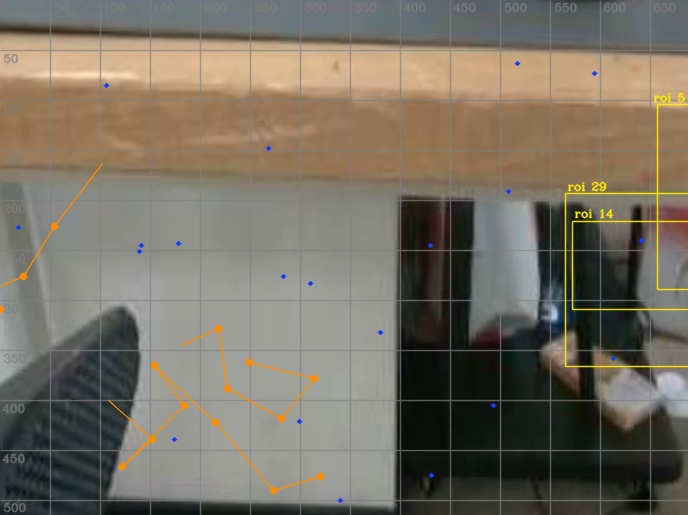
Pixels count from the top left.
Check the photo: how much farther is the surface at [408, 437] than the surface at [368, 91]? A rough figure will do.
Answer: 96 centimetres
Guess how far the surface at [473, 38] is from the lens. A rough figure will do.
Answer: 26 centimetres
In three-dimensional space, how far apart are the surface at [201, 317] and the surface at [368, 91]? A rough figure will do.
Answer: 83 centimetres
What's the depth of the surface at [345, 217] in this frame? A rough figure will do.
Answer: 97 centimetres
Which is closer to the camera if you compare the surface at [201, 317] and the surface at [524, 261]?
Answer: the surface at [201, 317]
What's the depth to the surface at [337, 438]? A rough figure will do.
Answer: 108 centimetres
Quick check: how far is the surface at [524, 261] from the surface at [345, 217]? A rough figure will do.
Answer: 39 centimetres
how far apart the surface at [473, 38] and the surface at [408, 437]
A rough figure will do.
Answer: 96 centimetres
